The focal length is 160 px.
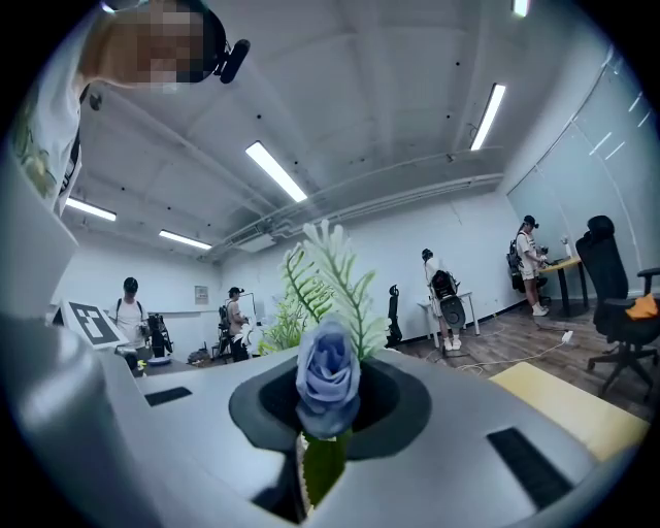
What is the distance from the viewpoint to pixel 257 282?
4.32 meters

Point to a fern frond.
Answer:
(347, 273)

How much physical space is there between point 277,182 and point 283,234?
1735mm

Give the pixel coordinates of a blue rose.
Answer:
(329, 380)

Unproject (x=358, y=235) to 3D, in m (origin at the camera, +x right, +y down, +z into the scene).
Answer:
(0.597, -0.732, 3.710)

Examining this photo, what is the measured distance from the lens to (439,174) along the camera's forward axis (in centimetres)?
310.2

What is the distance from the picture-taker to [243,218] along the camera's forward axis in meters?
3.70

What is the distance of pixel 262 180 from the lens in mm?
2993

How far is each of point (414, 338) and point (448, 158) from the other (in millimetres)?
3632

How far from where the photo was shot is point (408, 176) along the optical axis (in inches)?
133.87

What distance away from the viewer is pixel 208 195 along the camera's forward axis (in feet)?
8.72

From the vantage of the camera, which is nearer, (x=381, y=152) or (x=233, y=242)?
(x=381, y=152)

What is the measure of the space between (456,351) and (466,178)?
3.47 meters

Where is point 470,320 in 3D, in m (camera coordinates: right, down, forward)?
(2.904, 1.150, 2.587)

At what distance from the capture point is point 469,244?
9.427 ft

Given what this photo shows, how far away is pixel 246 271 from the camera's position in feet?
14.90

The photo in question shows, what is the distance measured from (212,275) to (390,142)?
255.58 inches

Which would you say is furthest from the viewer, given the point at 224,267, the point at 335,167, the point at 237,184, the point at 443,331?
the point at 224,267
